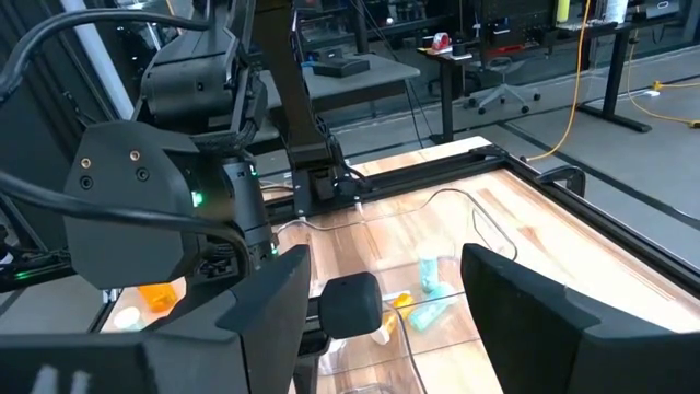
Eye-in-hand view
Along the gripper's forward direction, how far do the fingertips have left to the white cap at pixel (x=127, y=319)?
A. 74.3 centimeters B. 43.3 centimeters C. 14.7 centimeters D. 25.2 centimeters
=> D. 25.2 centimeters
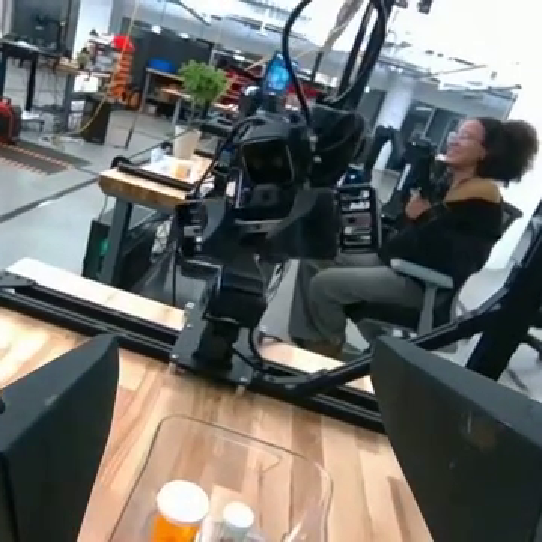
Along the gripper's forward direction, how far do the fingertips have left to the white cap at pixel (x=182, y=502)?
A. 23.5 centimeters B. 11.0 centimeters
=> A. 23.5 centimeters
